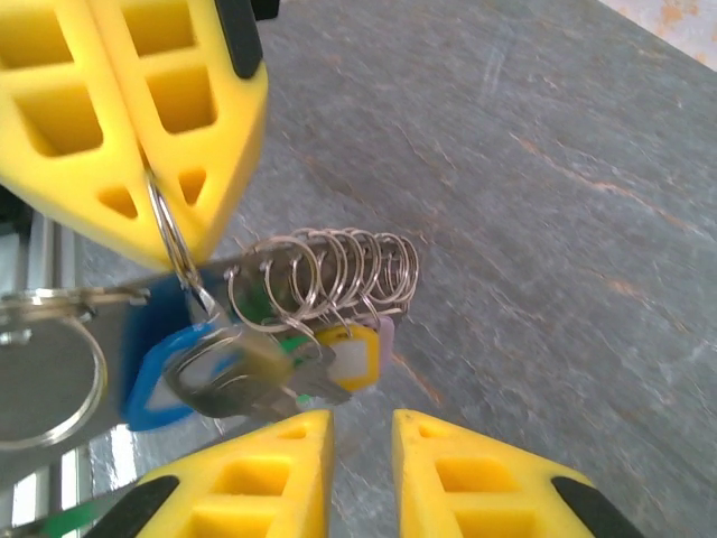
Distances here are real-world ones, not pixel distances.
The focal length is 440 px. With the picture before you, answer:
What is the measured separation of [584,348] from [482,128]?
24.0 cm

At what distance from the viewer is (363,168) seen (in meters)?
0.386

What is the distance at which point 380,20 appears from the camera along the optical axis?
56.7 centimetres

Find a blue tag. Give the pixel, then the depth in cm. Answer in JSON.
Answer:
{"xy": [145, 387], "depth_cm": 9.0}

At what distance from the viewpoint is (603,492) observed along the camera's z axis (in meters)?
0.235

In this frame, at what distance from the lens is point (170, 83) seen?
0.076 metres

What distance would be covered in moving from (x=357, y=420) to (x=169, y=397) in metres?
0.174

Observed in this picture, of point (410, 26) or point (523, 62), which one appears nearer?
point (523, 62)

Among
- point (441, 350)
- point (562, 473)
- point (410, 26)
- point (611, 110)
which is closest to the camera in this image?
point (562, 473)

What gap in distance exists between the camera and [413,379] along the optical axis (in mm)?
269

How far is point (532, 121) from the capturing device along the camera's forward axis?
1.453 feet

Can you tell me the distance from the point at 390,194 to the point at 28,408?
31.3 centimetres

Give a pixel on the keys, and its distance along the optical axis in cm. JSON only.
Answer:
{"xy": [229, 376], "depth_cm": 9.9}

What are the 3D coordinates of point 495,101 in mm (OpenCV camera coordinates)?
(141, -174, 462)

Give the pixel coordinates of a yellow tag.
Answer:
(354, 359)

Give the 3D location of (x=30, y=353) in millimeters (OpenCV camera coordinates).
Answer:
(-58, 15, 76)

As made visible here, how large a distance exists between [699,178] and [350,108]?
0.336 m

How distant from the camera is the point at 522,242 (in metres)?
0.342

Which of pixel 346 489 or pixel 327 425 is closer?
pixel 327 425

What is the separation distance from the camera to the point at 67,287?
29.9 centimetres
